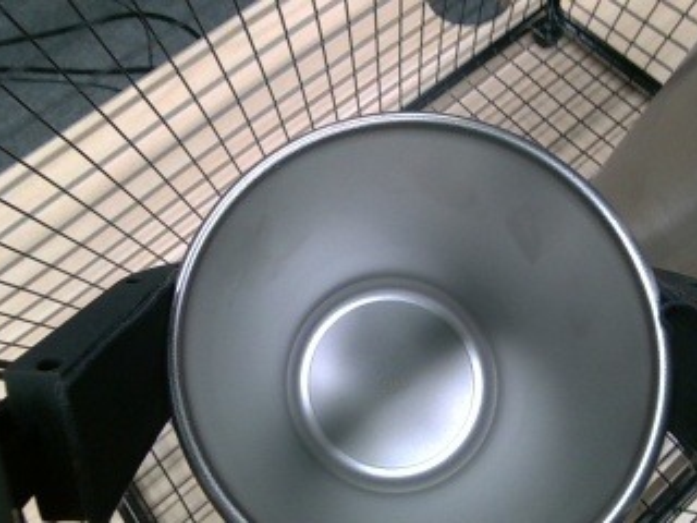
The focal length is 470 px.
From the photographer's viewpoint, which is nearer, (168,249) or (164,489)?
(164,489)

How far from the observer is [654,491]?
7.05 inches

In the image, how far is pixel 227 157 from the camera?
0.829 ft

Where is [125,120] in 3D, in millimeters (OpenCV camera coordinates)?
(-125, -79, 269)

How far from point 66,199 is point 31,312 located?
61 millimetres

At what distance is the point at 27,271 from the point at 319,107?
0.171m

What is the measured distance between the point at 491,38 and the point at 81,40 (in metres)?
1.181

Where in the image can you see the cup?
(390, 371)

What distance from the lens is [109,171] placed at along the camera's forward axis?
25.7 cm

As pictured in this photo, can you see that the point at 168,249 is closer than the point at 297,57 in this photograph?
Yes

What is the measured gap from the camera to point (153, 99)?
271mm

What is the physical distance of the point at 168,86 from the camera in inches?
10.76

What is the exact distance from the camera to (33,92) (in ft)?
3.446

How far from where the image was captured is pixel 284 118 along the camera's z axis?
0.845 ft

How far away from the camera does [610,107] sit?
24.1 cm

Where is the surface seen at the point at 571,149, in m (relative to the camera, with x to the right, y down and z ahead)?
(0.114, -0.057, 0.235)

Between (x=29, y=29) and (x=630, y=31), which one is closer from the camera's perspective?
(x=630, y=31)

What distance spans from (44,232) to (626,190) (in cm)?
26.5
